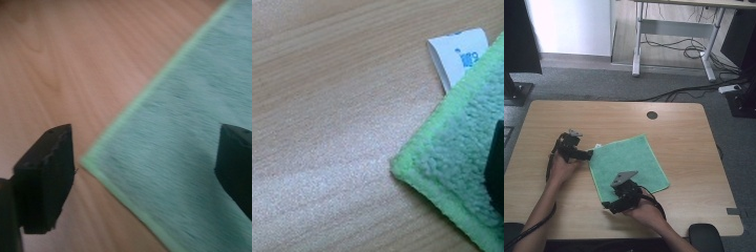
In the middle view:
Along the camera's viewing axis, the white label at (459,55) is 12.5cm out.
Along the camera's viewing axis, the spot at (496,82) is 10.8cm out.
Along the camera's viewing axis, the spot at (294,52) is 11.1cm out.
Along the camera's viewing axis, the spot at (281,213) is 8.7cm out.
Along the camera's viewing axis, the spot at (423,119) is 10.8cm out.
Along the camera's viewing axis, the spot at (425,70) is 12.0cm out.
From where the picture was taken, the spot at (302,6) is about 12.1cm away.
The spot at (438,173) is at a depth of 9.1cm.
